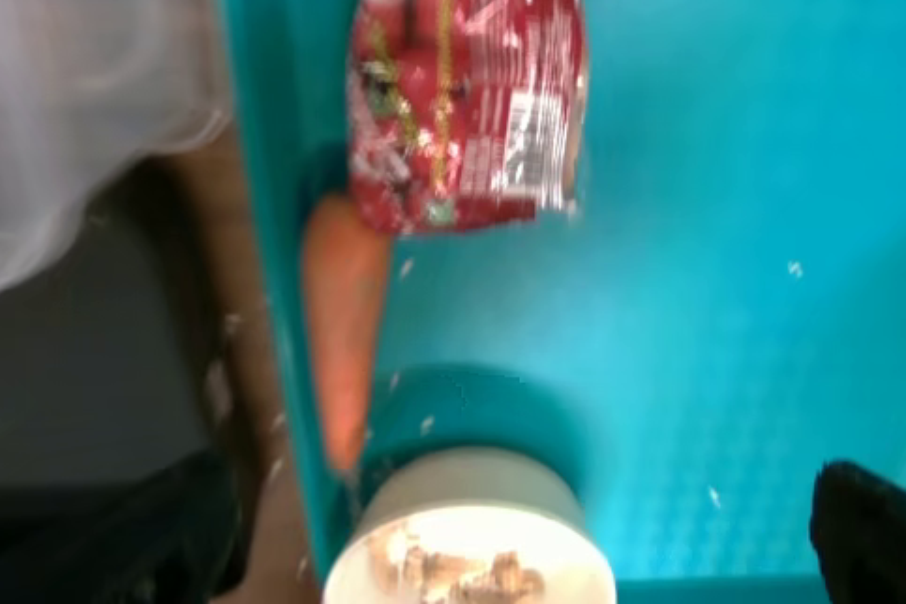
how much to nudge the hand left or right for the teal tray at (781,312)
Give it in cm. Answer: Right 10.4 cm
how much to nudge the hand left or right for the carrot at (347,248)
Give it in cm. Answer: Left 5.7 cm
Compute the distance along the gripper's forward axis from the finger tips to the carrot. Give it in cm. Answer: 10.9 cm
How far ahead, along the approach direction, is the teal tray from the gripper fingers in cm? Answer: 14.3 cm
